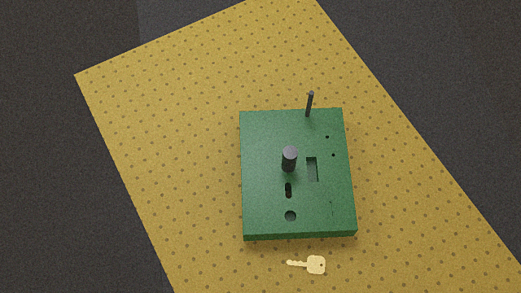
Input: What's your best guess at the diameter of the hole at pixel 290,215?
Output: approximately 1.6cm
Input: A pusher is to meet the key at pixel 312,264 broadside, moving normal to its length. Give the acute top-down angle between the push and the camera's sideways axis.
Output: approximately 85°
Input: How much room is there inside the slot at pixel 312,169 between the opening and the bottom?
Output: approximately 1.5cm
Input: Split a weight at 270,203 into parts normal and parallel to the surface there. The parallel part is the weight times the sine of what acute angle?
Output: approximately 0°
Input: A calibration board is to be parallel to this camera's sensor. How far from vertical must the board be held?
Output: approximately 66°
